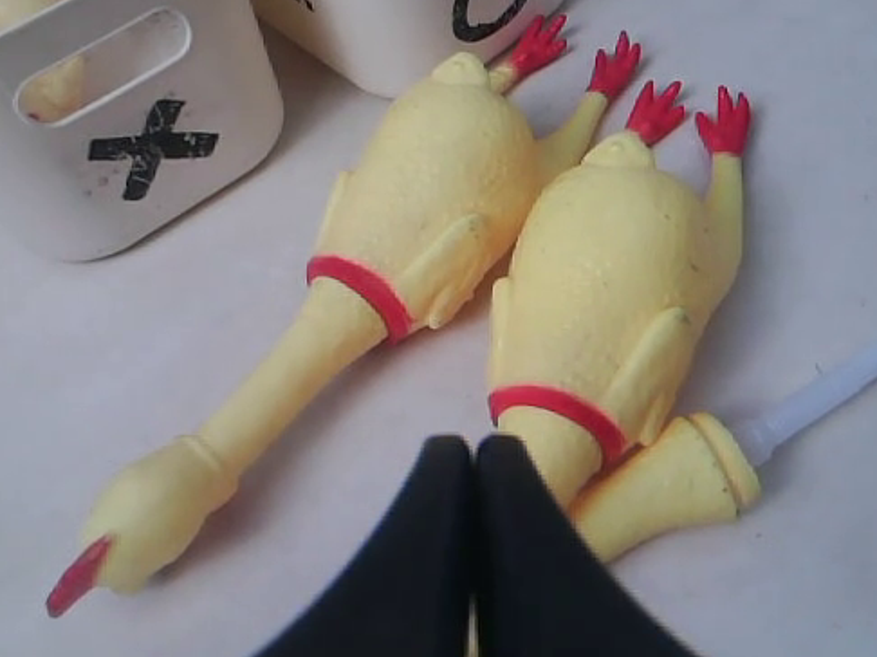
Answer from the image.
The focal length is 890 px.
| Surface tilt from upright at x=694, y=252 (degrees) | 32 deg |
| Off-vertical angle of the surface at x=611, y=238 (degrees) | 73 deg |
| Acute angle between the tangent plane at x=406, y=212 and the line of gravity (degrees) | 66 deg |
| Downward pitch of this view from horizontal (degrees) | 57 deg |
